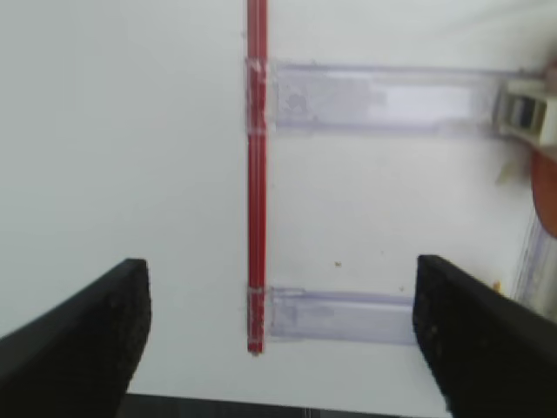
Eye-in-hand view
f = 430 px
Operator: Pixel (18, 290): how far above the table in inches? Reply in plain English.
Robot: Its height is 0.0 in.
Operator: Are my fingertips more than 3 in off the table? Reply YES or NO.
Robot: YES
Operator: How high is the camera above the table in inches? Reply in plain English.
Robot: It's 9.3 in up.
